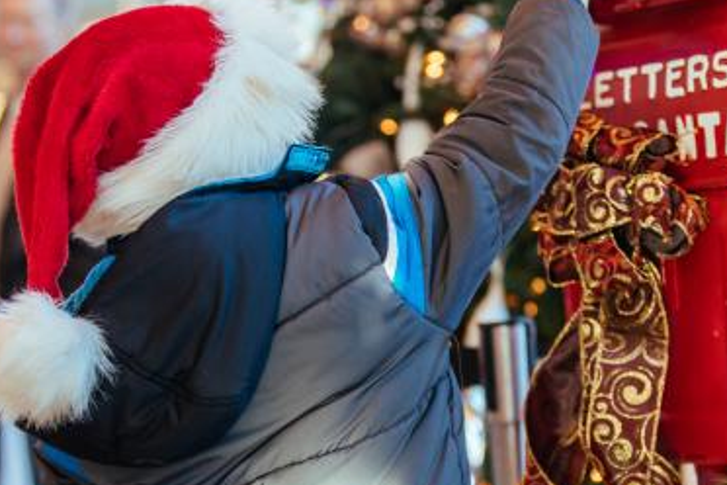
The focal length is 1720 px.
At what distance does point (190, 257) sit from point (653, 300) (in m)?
0.58

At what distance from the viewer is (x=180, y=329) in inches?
70.5

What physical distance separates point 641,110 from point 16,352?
815 mm

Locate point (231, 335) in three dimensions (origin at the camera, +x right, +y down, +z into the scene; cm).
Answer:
(-14, 10, 179)

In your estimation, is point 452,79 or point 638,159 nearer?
point 638,159

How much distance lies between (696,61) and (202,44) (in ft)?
1.91

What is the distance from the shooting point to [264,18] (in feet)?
6.44

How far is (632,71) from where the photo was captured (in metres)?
2.12

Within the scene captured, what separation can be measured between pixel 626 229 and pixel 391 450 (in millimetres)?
389

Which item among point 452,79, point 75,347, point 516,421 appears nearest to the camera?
point 75,347

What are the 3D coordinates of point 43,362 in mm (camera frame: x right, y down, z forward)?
(-328, 123, 1766)

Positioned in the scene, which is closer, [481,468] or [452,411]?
[452,411]

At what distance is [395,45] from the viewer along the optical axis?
3.54 meters

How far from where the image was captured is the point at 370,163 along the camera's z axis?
11.1ft

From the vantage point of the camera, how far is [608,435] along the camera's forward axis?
206cm

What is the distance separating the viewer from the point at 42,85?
1.95m

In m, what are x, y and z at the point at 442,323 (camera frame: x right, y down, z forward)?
(0.09, 0.09, 1.90)

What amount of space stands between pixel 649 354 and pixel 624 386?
0.16ft

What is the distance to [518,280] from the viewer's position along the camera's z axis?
309 cm

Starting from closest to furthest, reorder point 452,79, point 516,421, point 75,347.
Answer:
point 75,347
point 516,421
point 452,79

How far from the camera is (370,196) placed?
1.88 m

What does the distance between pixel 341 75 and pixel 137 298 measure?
5.92ft

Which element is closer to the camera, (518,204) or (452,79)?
(518,204)
